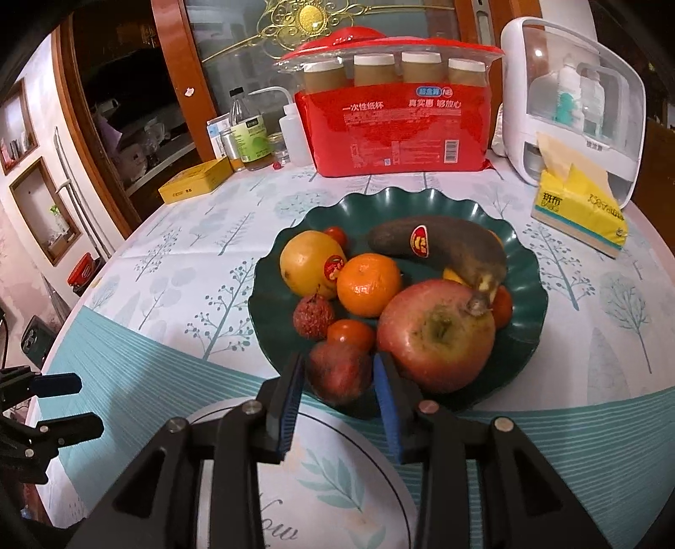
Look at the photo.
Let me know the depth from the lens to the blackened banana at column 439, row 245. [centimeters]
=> 15.3 centimeters or so.
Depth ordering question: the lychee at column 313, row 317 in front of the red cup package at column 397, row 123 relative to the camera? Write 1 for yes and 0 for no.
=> 1
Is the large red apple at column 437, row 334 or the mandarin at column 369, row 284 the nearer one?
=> The large red apple, I think.
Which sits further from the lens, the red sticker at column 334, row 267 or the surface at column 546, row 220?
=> It's the surface at column 546, row 220.
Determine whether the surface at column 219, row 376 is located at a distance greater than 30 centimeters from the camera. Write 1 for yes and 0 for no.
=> 0
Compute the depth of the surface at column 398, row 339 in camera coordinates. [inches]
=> It's roughly 4.7 inches from the lens.
